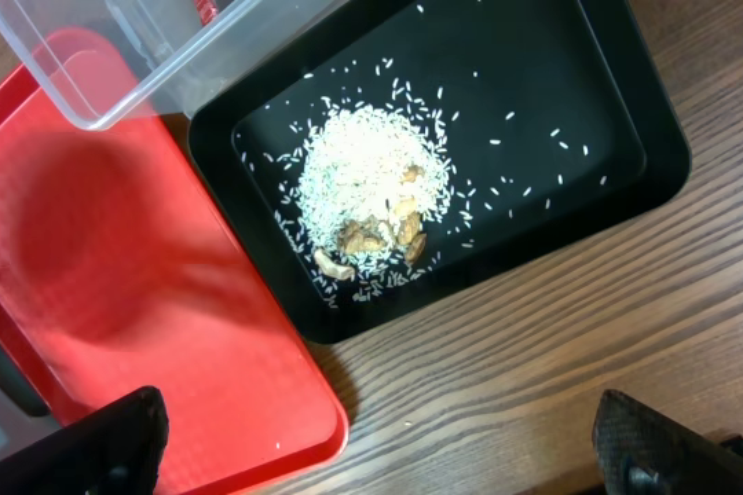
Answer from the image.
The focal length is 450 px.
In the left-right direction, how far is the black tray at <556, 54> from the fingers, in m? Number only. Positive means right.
0.106
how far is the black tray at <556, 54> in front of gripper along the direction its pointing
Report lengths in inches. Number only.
8.8
